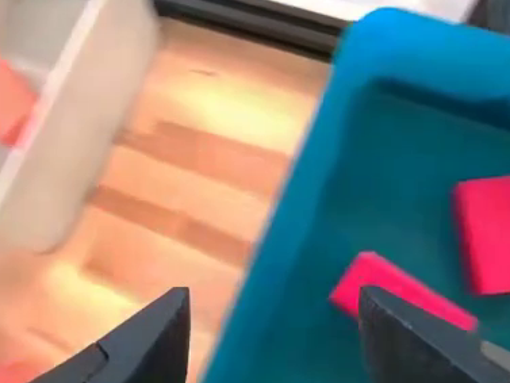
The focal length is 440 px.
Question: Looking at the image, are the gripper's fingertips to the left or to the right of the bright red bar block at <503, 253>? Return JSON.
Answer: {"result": "left"}

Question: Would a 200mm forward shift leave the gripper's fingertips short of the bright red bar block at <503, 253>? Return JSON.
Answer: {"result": false}

